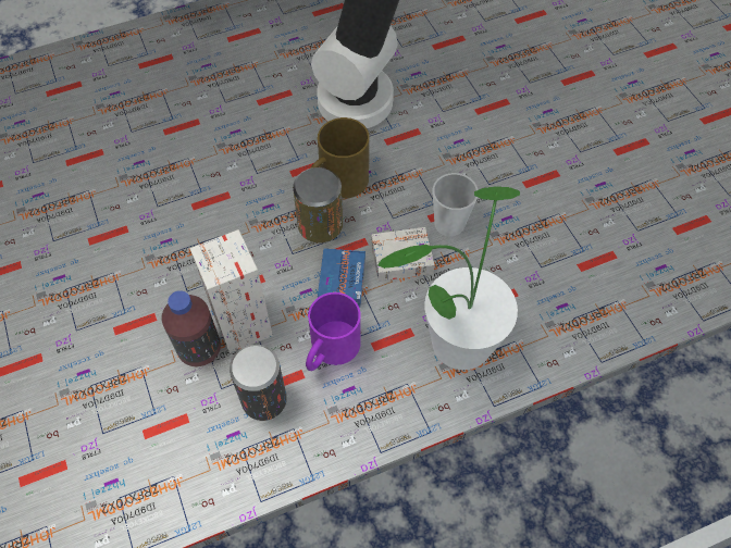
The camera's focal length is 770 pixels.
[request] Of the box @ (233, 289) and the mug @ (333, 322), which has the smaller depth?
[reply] The box.
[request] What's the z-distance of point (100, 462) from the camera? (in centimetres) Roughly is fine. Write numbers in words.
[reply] One hundred seven centimetres.
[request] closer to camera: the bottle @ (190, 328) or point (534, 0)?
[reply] The bottle @ (190, 328).
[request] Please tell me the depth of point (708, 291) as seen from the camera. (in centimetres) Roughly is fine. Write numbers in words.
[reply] One hundred twenty-one centimetres.
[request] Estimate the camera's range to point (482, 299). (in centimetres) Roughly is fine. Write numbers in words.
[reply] One hundred seven centimetres.
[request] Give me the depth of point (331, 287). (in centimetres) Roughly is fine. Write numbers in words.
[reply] One hundred eighteen centimetres.
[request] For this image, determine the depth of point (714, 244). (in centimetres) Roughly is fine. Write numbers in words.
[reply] One hundred twenty-five centimetres.
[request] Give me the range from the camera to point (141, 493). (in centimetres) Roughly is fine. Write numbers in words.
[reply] One hundred five centimetres.
